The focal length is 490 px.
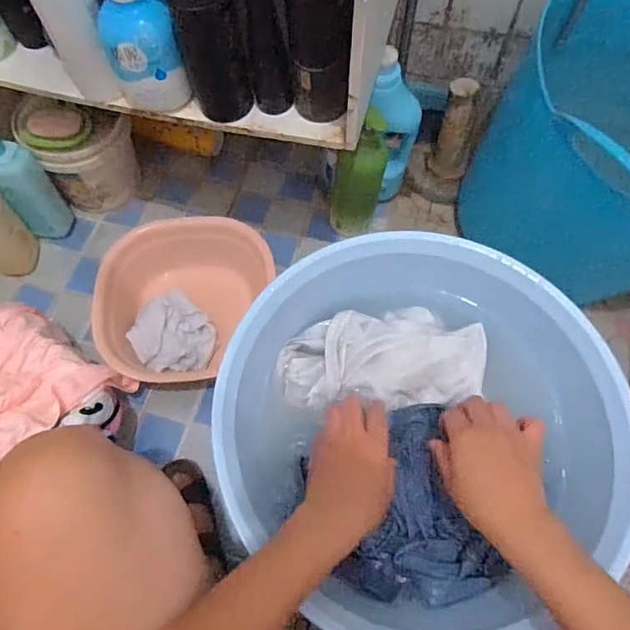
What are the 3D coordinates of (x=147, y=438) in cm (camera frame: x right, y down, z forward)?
(-26.0, 19.0, 76.3)

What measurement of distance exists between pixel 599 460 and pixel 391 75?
576 mm

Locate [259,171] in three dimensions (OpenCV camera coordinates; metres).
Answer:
(-0.113, -0.290, 0.964)

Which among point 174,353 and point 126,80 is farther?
point 174,353

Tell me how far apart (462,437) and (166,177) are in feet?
2.56

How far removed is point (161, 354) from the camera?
0.76 metres

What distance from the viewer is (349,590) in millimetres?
465

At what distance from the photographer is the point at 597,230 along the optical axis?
2.634ft

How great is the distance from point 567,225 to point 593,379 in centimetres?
41.6

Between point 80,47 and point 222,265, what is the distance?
416mm

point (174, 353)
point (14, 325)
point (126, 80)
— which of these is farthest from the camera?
point (174, 353)

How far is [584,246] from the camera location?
0.83 m

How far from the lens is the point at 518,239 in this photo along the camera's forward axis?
2.886 ft

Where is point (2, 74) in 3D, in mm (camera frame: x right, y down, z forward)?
(-435, -336, 649)

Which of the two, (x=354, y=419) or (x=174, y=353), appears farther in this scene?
(x=174, y=353)

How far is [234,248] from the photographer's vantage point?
2.912 ft

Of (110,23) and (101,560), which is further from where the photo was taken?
(110,23)

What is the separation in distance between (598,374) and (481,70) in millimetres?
678

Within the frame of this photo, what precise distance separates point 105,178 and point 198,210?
0.581 ft

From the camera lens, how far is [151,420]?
0.79 metres

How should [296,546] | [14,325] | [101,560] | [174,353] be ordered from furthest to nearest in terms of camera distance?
[174,353] → [14,325] → [296,546] → [101,560]

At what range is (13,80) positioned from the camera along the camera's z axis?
0.66 m

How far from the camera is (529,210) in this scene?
856 mm
